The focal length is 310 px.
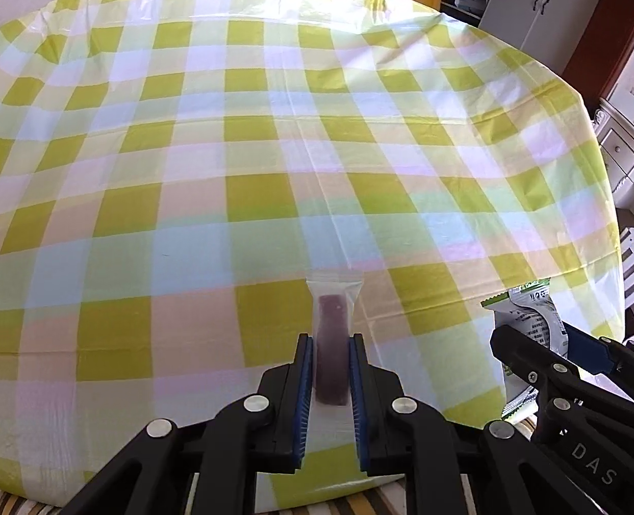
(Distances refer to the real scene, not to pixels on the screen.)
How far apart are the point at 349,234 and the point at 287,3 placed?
42.7 cm

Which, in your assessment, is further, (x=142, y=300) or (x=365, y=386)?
(x=142, y=300)

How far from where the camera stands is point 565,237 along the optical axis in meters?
0.305

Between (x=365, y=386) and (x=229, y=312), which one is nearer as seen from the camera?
(x=365, y=386)

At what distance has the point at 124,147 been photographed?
26.7 centimetres

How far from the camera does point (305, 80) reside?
0.387m

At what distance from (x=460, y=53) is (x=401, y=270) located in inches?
17.82

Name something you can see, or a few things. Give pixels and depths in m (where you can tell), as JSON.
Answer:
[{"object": "green-and-yellow checked tablecloth", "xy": [177, 183], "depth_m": 0.247}, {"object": "clear-wrapped dark purple bar", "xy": [331, 361]}]

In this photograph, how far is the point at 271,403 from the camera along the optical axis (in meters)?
0.076

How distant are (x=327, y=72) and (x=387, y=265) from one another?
0.323m

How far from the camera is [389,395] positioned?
3.20 inches

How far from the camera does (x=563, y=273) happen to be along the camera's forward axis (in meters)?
0.278

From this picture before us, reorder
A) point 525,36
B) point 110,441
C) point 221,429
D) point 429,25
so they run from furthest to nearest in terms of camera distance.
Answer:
point 525,36
point 429,25
point 110,441
point 221,429

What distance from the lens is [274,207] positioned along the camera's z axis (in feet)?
0.818

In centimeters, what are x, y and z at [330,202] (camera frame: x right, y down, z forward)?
(1.1, -4.6, 26.4)

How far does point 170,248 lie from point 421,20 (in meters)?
0.567

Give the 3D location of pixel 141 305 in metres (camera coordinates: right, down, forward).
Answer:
(-0.114, 0.030, 0.180)

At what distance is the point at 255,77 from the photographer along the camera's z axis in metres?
0.368
